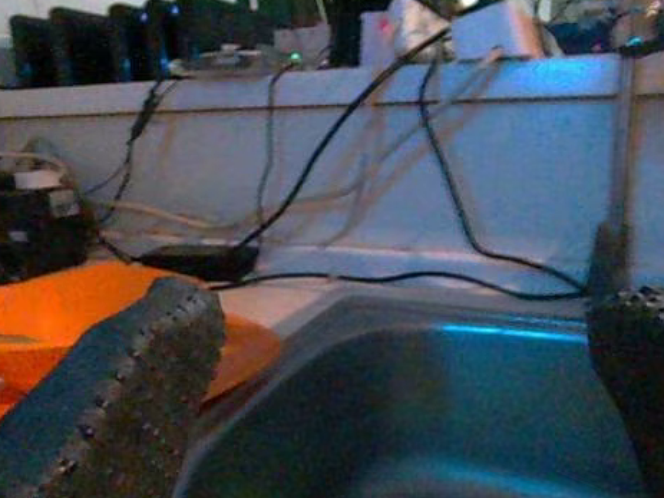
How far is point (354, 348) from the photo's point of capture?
1.711 feet

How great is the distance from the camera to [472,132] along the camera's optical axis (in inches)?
22.16

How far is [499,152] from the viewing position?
557 millimetres

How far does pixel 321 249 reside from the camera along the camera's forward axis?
0.683 metres

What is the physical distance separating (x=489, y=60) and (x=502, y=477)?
381 millimetres

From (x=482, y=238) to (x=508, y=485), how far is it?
24.1 cm

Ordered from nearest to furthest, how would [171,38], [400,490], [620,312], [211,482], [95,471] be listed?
[95,471] < [620,312] < [211,482] < [400,490] < [171,38]

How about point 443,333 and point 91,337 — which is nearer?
point 91,337

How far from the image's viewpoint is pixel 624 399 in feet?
0.293

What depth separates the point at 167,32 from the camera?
0.772 meters

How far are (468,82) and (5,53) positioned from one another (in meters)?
0.749

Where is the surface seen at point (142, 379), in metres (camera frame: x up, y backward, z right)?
(-0.016, -0.073, -0.024)

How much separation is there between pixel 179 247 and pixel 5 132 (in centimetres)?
36.2

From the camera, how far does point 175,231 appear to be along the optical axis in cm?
76.9

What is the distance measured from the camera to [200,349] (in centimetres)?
9.2

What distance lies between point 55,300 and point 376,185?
1.078 ft

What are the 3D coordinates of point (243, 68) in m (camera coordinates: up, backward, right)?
(0.191, -0.621, -0.093)

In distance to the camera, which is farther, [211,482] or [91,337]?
[211,482]

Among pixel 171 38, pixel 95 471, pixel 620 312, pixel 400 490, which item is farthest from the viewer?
pixel 171 38

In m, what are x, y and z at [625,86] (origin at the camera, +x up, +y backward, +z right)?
(0.134, -0.462, 0.244)

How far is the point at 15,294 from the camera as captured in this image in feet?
1.637

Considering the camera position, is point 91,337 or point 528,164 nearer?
point 91,337

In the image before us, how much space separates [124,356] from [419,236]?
56.9 centimetres
